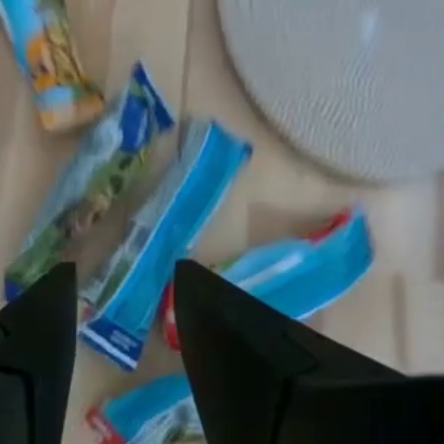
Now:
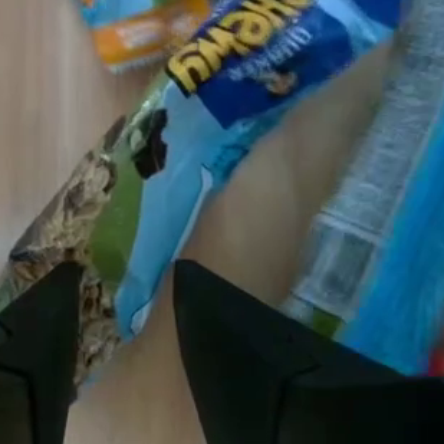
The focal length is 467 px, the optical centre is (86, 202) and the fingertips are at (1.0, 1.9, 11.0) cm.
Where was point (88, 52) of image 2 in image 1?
[35, 121]
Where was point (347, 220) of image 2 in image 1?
[143, 221]
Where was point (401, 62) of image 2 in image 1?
[174, 158]
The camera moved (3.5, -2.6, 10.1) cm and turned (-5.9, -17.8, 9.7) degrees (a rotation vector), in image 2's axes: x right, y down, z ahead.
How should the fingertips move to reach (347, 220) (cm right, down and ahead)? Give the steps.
Same point in image 1: (143, 221)
Lens distortion: small
With the camera's turn undone = (143, 221) rotated by (5.9, 17.8, -9.7) degrees = (300, 148)
Disparity in y = 148 - 220 = -72 px
Pixels from centre = 148 - 202 = -54 px
Depth = (focal length · move down - pixels from centre · move ahead) / disparity = (467 · (-2.6) - (-54) · 10.1) / (-72) = (-1214.2 - (-545.4)) / (-72) = -668.8 / (-72) = 9.3 cm
Right of the camera = (x - centre x) · depth / focal length = (347 - 86) · 9.3 / 467 = 5.2 cm
Down from the camera = (y - centre y) · depth / focal length = (220 - 202) · 9.3 / 467 = 0.4 cm
Offset = (right, down, depth) - fingertips = (5.2, 0.4, 9.3) - (1.0, 1.9, 11.0) = (4.2, -1.5, -1.7) cm
Between the fingers? no
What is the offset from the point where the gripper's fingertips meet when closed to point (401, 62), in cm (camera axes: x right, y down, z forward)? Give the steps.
Same point in image 1: (174, 158)
Lens distortion: small
With the camera's turn undone = (174, 158) rotated by (5.9, 17.8, -9.7) degrees = (327, 71)
Disparity in x = 327 - 401 = -74 px
Pixels from centre = 327 - 86 = 241 px
Depth = (focal length · move right - pixels from centre · move ahead) / disparity = (467 · 3.5 - 241 · 10.1) / (-74) = (1634.5 - 2434.1) / (-74) = -799.6 / (-74) = 10.8 cm
Right of the camera = (x - centre x) · depth / focal length = (401 - 86) · 10.8 / 467 = 7.3 cm
Down from the camera = (y - centre y) · depth / focal length = (62 - 202) · 10.8 / 467 = -3.2 cm
Offset = (right, down, depth) - fingertips = (7.3, -3.2, 10.8) - (1.0, 1.9, 11.0) = (6.3, -5.1, -0.2) cm
Between the fingers? no
